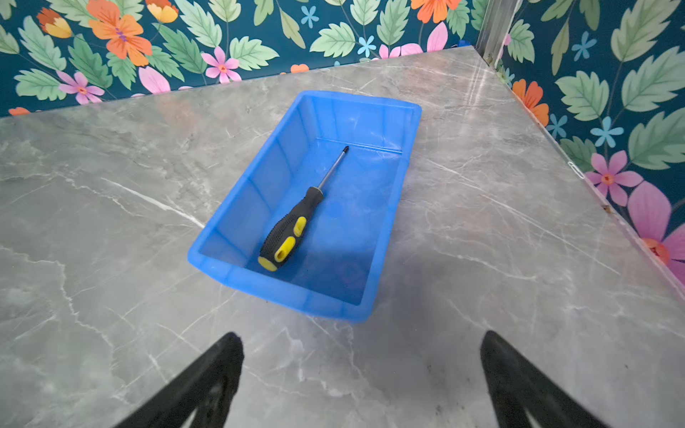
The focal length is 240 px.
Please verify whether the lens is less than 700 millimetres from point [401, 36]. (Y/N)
Y
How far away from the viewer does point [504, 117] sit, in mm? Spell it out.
three hundred fourteen millimetres
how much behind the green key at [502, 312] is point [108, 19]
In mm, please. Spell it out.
no green key in view
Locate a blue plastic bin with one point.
[289, 293]
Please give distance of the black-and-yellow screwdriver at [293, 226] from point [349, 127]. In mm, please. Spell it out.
one hundred twenty-eight millimetres
